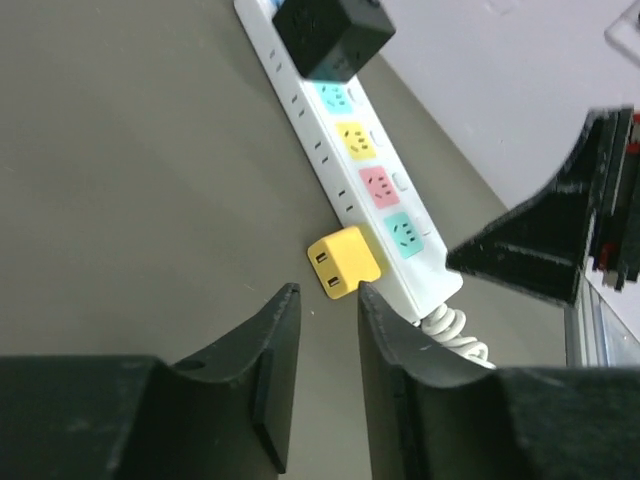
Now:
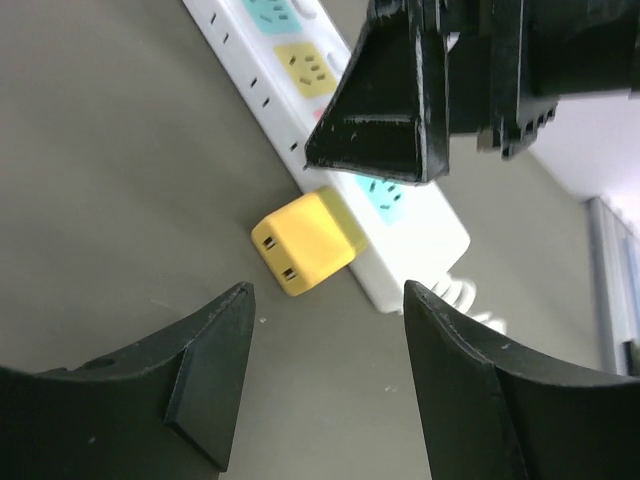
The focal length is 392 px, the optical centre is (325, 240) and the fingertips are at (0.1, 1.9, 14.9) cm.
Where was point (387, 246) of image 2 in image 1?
[404, 273]
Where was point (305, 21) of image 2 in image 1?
[356, 106]
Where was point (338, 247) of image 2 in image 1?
[370, 268]
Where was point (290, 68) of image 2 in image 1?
[344, 139]
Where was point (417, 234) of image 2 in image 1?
[425, 268]
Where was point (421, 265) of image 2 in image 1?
[426, 291]
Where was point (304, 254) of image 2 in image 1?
[347, 269]
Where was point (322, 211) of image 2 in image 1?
[361, 240]
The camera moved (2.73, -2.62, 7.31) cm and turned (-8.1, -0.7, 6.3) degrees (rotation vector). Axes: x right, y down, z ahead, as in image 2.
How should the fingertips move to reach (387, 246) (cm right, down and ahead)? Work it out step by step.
Match in image 1: (404, 273)
Lens distortion: small
With the camera's turn undone = (404, 273) rotated by (8.1, 0.7, -6.3) degrees = (409, 208)
Parallax in y = 208 − 246 = -38 px
Pixels from centre = 208 − 240 = -32 px
Depth = (focal length × move down − pixels from centre × move ahead) ÷ parallax = (392 × (-2.62) − (-32) × 7.31) ÷ (-38) = (-1027.04 − (-233.92)) ÷ (-38) = -793.12 ÷ (-38) = 20.9 cm
Right of the camera = (x − centre x) × depth ÷ focal length = (387 − 325) × 20.9 ÷ 392 = 3.3 cm
Down from the camera = (y − centre y) × depth ÷ focal length = (246 − 240) × 20.9 ÷ 392 = 0.3 cm
From the fingertips = (right, down, depth) − fingertips = (3.3, 0.3, 20.9) − (0.1, 1.9, 14.9) = (3.2, -1.6, 6.0) cm
Between the fingers? no
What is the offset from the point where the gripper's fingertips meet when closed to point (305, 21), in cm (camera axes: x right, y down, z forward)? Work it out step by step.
Match in image 1: (356, 106)
Lens distortion: small
With the camera's turn undone = (356, 106) rotated by (8.1, 0.7, -6.3) degrees = (344, 37)
Parallax in x = 344 − 305 = 39 px
Pixels from centre = 344 − 325 = 19 px
Depth = (focal length × move right − pixels from centre × move ahead) ÷ parallax = (392 × 2.73 − 19 × 7.31) ÷ 39 = (1070.16 − 138.89) ÷ 39 = 931.27 ÷ 39 = 23.9 cm
Right of the camera = (x − centre x) × depth ÷ focal length = (305 − 325) × 23.9 ÷ 392 = -1.2 cm
Down from the camera = (y − centre y) × depth ÷ focal length = (21 − 240) × 23.9 ÷ 392 = -13.4 cm
From the fingertips = (right, down, depth) − fingertips = (-1.2, -13.4, 23.9) − (0.1, 1.9, 14.9) = (-1.3, -15.3, 9.0) cm
Between the fingers? no
